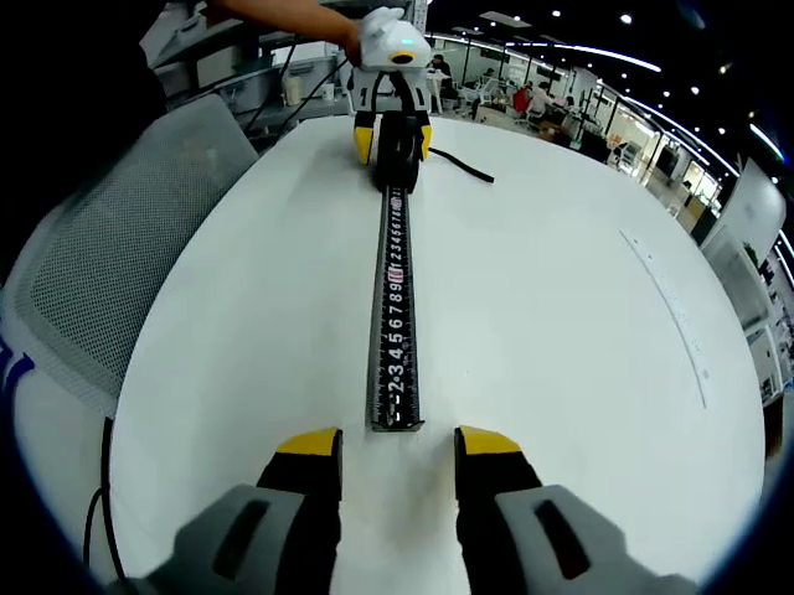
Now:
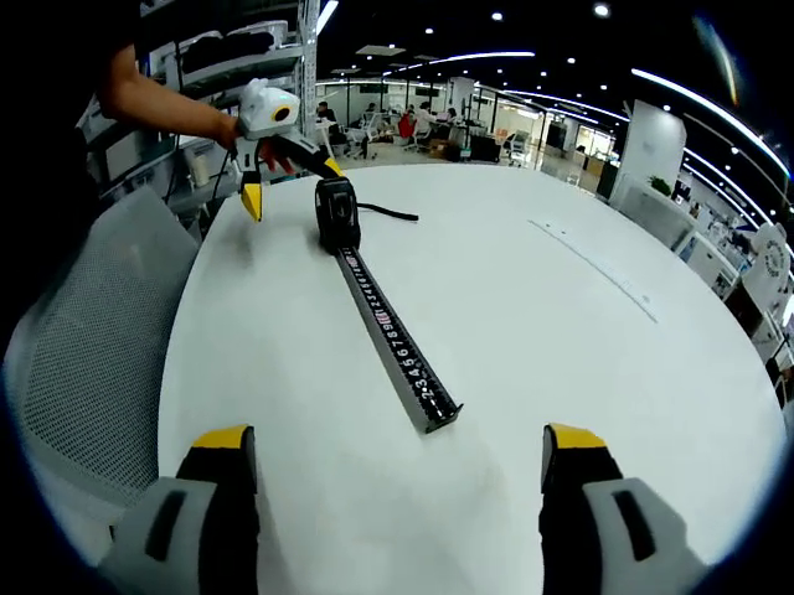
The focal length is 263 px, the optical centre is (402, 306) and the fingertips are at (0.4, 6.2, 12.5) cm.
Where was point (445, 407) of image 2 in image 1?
[406, 413]
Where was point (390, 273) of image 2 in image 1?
[434, 228]
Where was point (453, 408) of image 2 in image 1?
[414, 419]
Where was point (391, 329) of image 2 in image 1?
[398, 290]
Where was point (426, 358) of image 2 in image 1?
[417, 341]
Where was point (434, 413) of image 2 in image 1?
[389, 415]
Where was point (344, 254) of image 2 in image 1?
[391, 194]
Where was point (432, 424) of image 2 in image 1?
[381, 426]
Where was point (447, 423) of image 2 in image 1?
[400, 430]
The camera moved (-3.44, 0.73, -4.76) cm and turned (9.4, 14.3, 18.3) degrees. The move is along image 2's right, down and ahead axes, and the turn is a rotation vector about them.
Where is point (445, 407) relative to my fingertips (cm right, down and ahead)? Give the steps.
Match in image 1: (406, 413)
Lens distortion: small
Without the rotation = (406, 413) rotated by (-9.4, -14.3, -18.3) degrees = (382, 472)
Disparity in y = 472 - 407 = 65 px
Pixels from centre = 472 - 306 = 166 px
Depth = (focal length · move down - pixels from centre · move ahead) / disparity = (263 · 0.73 - 166 · (-4.76)) / 65 = (191.99 - (-790.16)) / 65 = 982.15 / 65 = 15.1 cm
Right of the camera ≈ 2.6 cm
Down from the camera ≈ 6.2 cm
Offset = (right, down, depth) - fingertips = (2.6, 6.2, 15.1) - (0.4, 6.2, 12.5) = (2.2, 0.0, 2.6) cm
Between the fingers? no
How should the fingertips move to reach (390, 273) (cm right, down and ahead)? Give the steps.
Match in image 1: (434, 228)
Lens distortion: small
Without the rotation = (434, 228) rotated by (-9.4, -14.3, -18.3) degrees = (350, 277)
Disparity in x = 350 - 390 = -40 px
Pixels from centre = 350 - 402 = -52 px
Depth = (focal length · move right - pixels from centre · move ahead) / disparity = (263 · (-3.44) - (-52) · (-4.76)) / (-40) = (-904.72 - 247.52) / (-40) = -1152.24 / (-40) = 28.8 cm
Right of the camera = (x - centre x) · depth / focal length = (390 - 402) · 28.8 / 263 = -1.3 cm
Down from the camera = (y - centre y) · depth / focal length = (273 - 306) · 28.8 / 263 = -3.6 cm
Offset = (right, down, depth) - fingertips = (-1.3, -3.6, 28.8) - (0.4, 6.2, 12.5) = (-1.7, -9.8, 16.3) cm
Between the fingers? no
